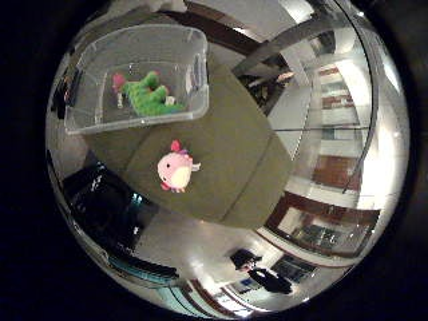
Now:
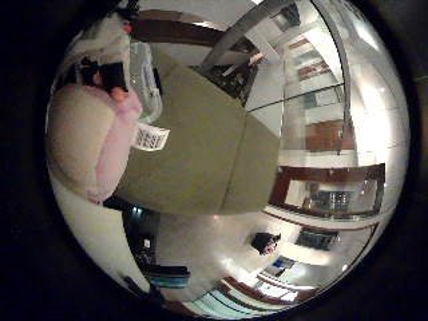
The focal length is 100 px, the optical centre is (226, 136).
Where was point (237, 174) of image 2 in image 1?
[248, 189]
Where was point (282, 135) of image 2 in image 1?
[295, 161]
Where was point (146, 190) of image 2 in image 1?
[156, 182]
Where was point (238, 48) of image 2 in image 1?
[270, 63]
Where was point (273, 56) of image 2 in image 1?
[302, 79]
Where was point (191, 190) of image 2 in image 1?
[202, 194]
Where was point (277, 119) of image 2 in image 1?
[292, 143]
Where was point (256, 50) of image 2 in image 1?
[287, 68]
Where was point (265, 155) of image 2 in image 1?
[277, 177]
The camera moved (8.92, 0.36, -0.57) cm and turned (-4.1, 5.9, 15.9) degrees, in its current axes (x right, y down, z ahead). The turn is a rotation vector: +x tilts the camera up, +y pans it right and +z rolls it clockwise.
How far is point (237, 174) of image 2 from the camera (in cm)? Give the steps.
Same point in image 1: (248, 189)
Lens distortion: too large to triangulate
Depth ≈ 62.2 cm
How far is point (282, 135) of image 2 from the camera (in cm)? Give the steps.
Same point in image 1: (295, 161)
Lens distortion: too large to triangulate
Depth ≈ 226.4 cm
